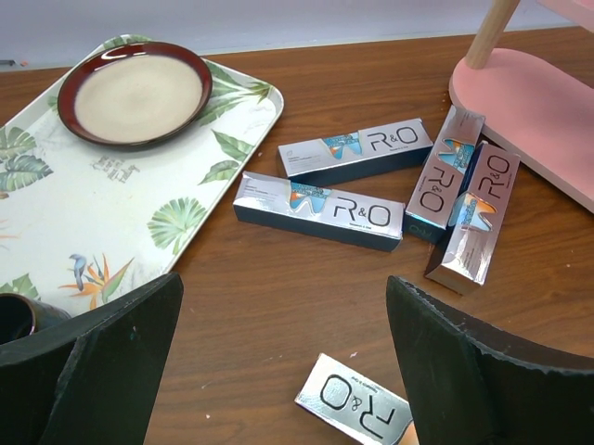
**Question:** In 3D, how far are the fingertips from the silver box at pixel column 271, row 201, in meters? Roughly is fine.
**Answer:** 0.26 meters.

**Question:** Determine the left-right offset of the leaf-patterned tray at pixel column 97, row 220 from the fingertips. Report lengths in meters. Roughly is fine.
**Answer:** Left: 0.23 meters.

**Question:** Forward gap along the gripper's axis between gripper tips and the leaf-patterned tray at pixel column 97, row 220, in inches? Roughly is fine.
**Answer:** 8 inches.

